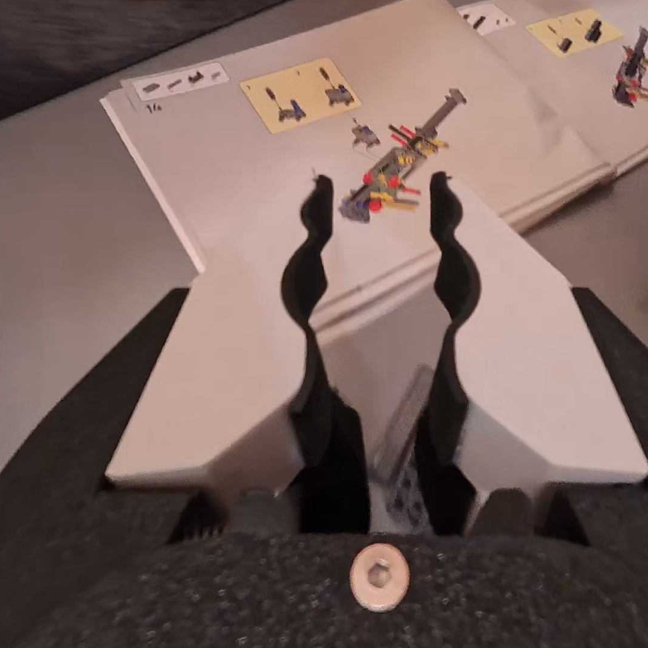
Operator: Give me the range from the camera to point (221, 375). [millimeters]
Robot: 82 millimetres.
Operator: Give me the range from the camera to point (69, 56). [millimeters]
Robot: 256 millimetres.
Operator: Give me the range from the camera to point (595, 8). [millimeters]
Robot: 382 millimetres.
